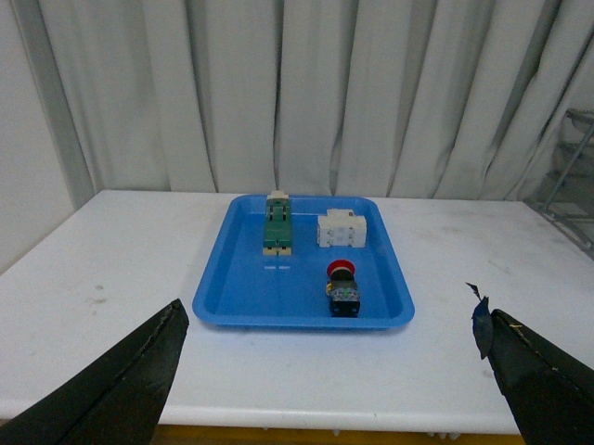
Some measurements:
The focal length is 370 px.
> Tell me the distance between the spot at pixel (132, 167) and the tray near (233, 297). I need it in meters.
0.400 meters
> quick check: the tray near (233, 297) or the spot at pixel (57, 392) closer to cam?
the spot at pixel (57, 392)
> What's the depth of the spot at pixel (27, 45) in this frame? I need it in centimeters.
56.8 centimeters
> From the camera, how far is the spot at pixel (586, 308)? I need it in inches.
19.4 inches
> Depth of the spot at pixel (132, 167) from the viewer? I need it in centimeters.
73.2 centimeters
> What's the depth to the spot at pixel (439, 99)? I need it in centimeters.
64.2 centimeters
